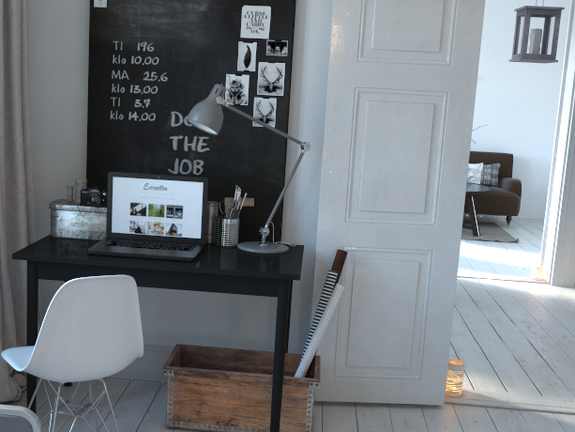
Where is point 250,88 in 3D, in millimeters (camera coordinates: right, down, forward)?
(-170, -585, 3852)

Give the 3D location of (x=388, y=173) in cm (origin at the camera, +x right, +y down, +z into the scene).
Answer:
(45, -19, 381)

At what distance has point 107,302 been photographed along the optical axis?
2.78 meters

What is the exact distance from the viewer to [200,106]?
11.2ft

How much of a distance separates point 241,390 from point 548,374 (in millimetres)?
2012

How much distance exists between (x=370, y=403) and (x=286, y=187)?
1.14 metres

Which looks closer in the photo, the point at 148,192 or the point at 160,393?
the point at 148,192

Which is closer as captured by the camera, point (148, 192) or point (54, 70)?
point (148, 192)

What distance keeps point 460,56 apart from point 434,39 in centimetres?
14

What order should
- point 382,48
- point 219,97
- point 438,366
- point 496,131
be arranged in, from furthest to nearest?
1. point 496,131
2. point 438,366
3. point 382,48
4. point 219,97

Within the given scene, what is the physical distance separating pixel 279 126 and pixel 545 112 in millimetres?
7669

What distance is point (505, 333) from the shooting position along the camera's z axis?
5.43m

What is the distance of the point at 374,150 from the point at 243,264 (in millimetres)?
861

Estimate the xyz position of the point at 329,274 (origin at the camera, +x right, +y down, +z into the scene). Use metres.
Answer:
(0.19, 0.26, 3.71)

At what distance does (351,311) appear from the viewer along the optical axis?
389cm

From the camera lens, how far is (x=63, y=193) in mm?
4019

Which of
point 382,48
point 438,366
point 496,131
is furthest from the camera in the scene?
point 496,131

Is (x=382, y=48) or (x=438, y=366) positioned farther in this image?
(x=438, y=366)

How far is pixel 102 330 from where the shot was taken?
2811mm

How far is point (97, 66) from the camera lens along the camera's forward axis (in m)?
3.86

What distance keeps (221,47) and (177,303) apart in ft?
4.11

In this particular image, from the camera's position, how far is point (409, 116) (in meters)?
3.78

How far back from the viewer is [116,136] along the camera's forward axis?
12.8 feet
